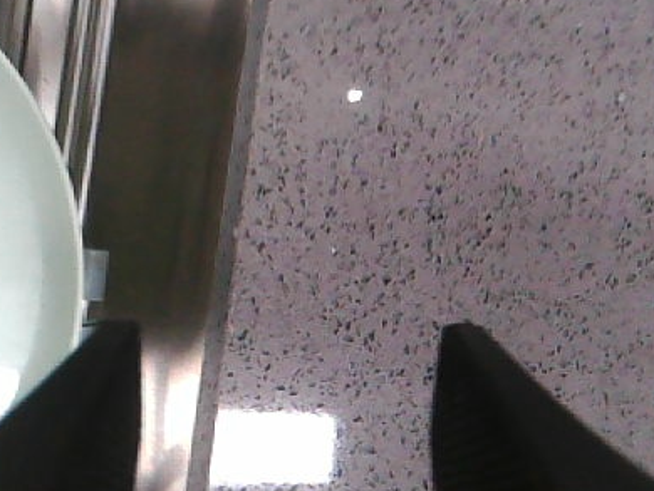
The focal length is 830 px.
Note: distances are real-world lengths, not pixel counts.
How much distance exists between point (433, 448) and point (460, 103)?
0.171 m

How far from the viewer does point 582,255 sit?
304mm

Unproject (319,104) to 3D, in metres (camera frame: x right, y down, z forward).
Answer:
(-0.002, -0.043, 0.252)

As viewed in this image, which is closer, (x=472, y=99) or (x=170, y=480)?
(x=170, y=480)

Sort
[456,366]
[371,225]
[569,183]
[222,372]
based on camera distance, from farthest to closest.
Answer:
[569,183] → [371,225] → [222,372] → [456,366]

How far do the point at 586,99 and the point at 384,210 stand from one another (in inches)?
3.68

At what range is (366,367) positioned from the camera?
26.4 centimetres

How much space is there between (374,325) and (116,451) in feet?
0.546

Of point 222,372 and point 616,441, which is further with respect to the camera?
point 616,441

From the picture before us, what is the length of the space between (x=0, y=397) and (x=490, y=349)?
15.5cm

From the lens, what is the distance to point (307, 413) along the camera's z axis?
25.4 centimetres

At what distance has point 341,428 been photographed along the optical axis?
0.260 m

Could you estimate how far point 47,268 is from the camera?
0.217m

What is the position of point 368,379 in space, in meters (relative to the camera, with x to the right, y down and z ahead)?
(0.013, 0.041, 0.264)

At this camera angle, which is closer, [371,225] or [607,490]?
[607,490]

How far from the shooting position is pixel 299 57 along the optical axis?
0.815 ft

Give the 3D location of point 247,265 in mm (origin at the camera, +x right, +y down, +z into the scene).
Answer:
(-23, 6, 244)

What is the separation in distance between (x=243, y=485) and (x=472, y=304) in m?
0.094

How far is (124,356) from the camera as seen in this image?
105 mm

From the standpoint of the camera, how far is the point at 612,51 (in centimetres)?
30.8

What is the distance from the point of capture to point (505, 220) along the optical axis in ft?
0.944

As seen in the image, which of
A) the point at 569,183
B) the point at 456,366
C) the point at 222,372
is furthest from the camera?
the point at 569,183

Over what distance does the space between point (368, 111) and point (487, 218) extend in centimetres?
5.7
